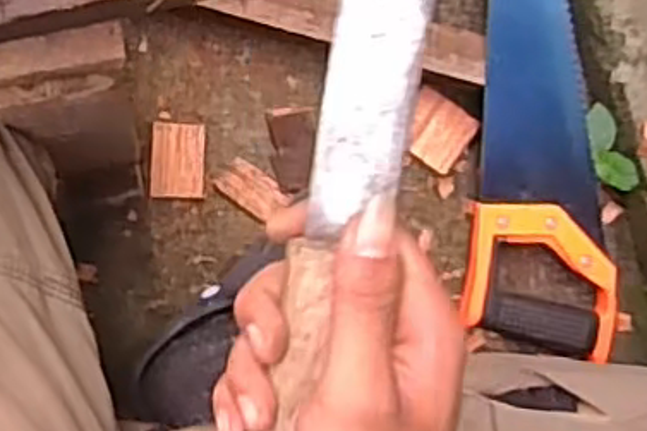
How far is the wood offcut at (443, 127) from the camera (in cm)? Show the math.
Edges: (415, 105), (474, 141)
Physical span ≈ 5.7 cm
Span in the image = √((474 − 415)² + (141 − 105)²) = 69 px
Focal length ≈ 980 px
Distance from the camera = focal length × physical span / span in the image = 980 × 5.7 / 69 = 81.0 cm
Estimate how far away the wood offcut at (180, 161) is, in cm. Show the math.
Edges: (177, 121), (177, 203)
Physical span ≈ 6.8 cm
Span in the image = 203 − 121 = 82 px
Distance from the camera = focal length × physical span / span in the image = 980 × 6.8 / 82 = 81.3 cm
